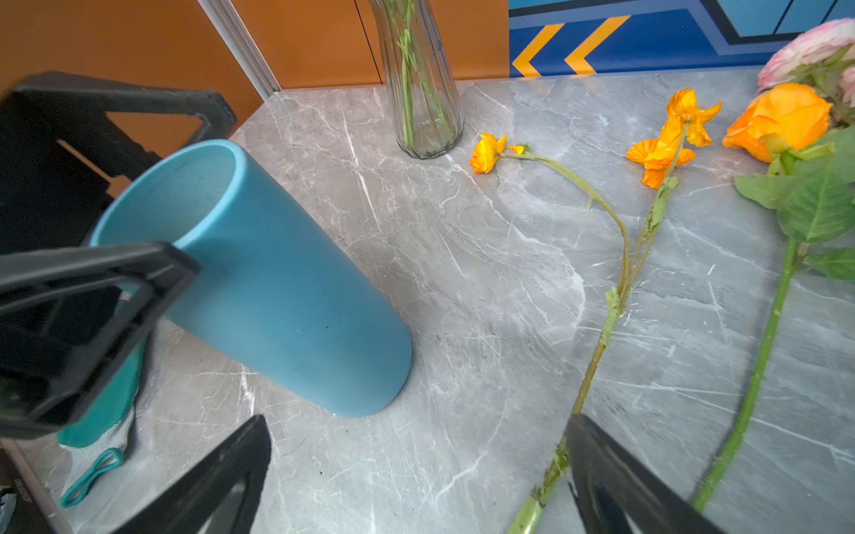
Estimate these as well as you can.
### A lid slides in horizontally and hides the vase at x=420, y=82 only after hiding the blue cup. From which side of the image does it enter: right or left?
A. right
B. left
B

### Drawing a vertical divider line midway between the blue cup and the vase, which side of it is the vase on, left or right?
A. left
B. right
B

